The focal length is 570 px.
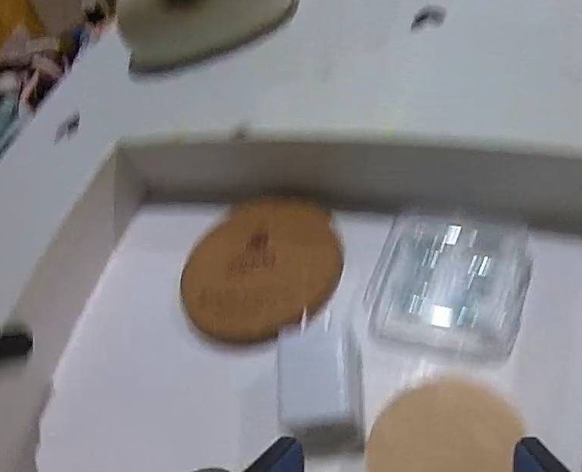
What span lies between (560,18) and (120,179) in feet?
1.19

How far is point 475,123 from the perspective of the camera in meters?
0.36

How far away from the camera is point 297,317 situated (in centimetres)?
29.2

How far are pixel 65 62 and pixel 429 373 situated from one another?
1064mm

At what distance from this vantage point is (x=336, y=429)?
24.2cm

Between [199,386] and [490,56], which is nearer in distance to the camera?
[199,386]

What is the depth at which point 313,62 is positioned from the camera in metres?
0.46

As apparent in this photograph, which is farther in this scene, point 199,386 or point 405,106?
point 405,106

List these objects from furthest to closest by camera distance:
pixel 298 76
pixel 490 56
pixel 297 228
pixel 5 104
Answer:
pixel 5 104 → pixel 298 76 → pixel 490 56 → pixel 297 228

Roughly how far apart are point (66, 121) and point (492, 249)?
44.9cm

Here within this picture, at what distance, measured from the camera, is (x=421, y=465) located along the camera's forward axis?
0.699ft

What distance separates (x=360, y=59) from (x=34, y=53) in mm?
940

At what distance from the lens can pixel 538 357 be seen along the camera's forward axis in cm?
24.2

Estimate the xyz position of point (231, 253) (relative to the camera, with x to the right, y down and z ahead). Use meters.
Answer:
(-0.035, 0.010, 0.335)

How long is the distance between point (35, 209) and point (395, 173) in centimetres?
32.3

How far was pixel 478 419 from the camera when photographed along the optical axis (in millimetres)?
217

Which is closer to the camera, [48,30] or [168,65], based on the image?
[168,65]

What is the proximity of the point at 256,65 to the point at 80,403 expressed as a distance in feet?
1.03

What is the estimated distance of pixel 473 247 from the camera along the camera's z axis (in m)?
0.29

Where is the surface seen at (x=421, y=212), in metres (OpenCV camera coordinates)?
(0.072, -0.014, 0.313)

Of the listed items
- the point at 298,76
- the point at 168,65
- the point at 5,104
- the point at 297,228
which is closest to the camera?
the point at 297,228

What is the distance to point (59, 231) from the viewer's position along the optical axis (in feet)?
1.13

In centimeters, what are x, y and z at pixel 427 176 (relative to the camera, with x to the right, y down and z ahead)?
(7.3, -3.3, 30.0)
